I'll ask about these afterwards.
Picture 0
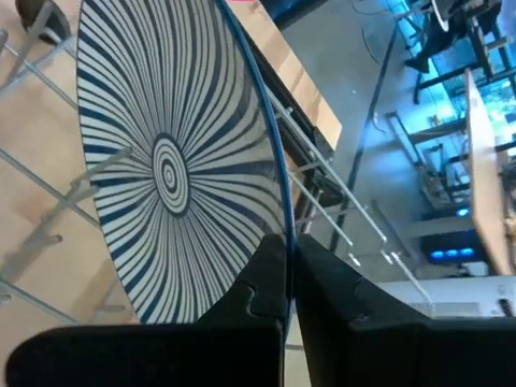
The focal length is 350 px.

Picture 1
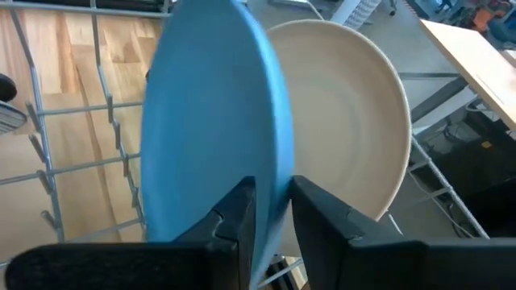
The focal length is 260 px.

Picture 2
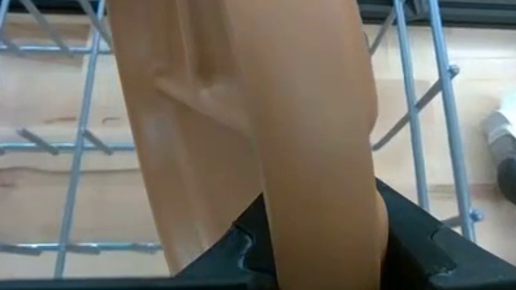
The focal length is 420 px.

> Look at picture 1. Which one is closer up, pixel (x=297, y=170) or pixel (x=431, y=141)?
Pixel (x=297, y=170)
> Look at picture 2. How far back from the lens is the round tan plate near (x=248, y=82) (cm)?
6 centimetres
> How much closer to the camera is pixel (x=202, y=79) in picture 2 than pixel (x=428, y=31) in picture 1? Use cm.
112 centimetres
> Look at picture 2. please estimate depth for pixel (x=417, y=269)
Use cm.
6 centimetres
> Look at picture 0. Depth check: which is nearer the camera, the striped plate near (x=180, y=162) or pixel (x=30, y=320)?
The striped plate near (x=180, y=162)
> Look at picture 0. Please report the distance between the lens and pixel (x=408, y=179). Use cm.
326 centimetres
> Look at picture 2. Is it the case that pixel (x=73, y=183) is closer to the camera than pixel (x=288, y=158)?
No
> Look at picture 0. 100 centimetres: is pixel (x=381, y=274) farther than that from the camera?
Yes
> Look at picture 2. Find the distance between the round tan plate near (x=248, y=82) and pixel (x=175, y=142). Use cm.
14 centimetres
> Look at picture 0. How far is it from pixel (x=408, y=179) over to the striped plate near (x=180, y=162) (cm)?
344 centimetres
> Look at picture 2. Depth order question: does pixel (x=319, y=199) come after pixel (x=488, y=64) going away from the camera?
No
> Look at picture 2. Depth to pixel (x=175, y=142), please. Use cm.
20 centimetres
